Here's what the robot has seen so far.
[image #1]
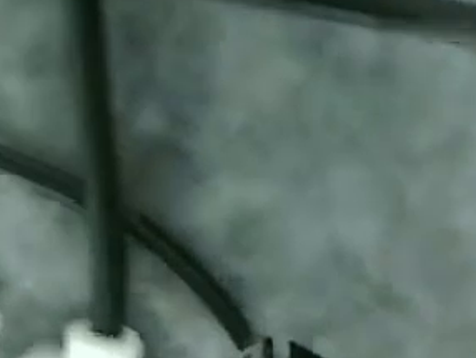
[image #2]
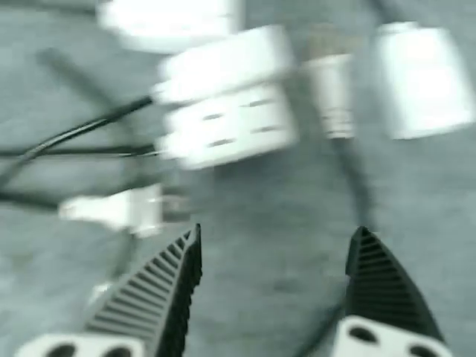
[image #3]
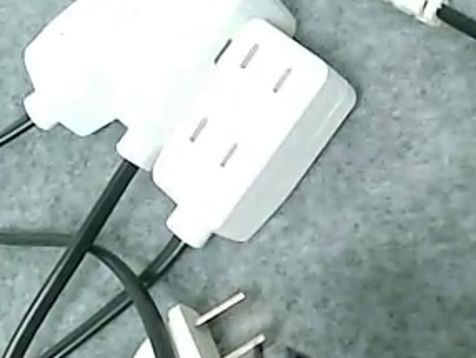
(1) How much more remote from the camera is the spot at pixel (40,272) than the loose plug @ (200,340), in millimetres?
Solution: 34
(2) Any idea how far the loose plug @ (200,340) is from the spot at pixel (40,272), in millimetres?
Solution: 53
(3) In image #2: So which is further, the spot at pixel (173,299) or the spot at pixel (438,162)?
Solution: spot at pixel (438,162)
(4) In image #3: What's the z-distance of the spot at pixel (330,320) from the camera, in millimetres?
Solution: 151
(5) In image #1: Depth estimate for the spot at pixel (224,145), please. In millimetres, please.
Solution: 102
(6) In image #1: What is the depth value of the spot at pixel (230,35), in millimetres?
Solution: 97
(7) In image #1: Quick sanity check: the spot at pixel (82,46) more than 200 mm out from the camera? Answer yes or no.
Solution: No
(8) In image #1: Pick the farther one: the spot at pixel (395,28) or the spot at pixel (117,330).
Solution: spot at pixel (117,330)
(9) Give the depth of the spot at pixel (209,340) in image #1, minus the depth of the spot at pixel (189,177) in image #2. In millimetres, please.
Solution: -35
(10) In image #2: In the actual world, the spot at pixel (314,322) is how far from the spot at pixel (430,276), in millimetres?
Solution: 58
